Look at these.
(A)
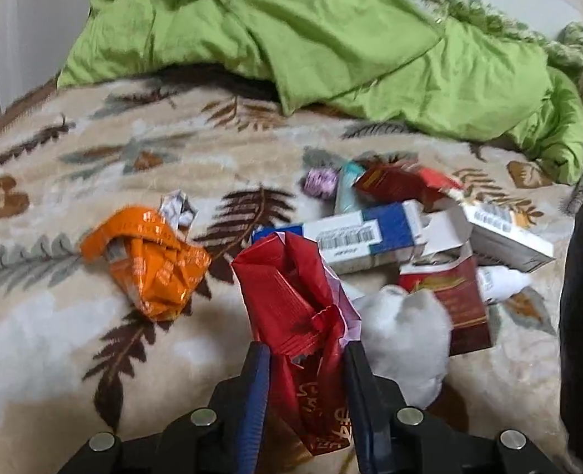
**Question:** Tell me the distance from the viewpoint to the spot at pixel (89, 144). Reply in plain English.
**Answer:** Roughly 34.8 centimetres.

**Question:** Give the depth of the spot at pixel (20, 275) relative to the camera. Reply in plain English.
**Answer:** Around 18.6 centimetres.

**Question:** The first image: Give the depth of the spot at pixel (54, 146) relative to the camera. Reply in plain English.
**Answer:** About 34.2 centimetres.

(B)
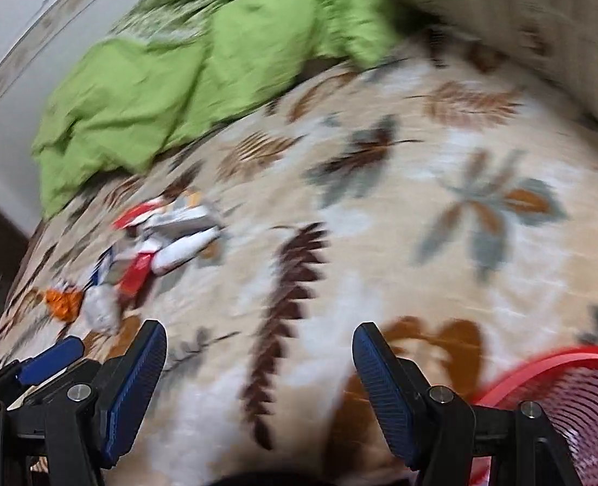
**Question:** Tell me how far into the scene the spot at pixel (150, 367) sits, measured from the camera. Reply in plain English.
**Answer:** Close to 9.5 centimetres.

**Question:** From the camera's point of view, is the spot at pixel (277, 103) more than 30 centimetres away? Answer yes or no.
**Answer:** Yes

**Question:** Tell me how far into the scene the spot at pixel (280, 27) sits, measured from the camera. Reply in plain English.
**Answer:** About 58.8 centimetres from the camera.

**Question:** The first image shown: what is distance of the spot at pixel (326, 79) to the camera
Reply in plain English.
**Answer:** Depth: 47.2 centimetres.

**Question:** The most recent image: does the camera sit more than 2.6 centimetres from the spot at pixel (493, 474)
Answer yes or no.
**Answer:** Yes

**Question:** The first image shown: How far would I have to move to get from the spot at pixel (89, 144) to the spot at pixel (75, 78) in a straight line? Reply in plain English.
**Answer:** Roughly 28.2 centimetres in a straight line.

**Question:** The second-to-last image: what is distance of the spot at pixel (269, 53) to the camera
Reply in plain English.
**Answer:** 43.3 centimetres from the camera.

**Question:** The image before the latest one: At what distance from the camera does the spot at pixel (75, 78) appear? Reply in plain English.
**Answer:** Roughly 49.0 centimetres.

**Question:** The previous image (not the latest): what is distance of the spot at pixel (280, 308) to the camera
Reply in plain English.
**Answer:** It's about 12.4 centimetres away.

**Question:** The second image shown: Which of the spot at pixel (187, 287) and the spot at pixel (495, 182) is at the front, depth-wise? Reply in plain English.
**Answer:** Pretty sure it's the spot at pixel (495, 182).

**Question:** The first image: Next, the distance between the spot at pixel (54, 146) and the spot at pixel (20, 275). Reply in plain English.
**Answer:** I get 23.3 centimetres.

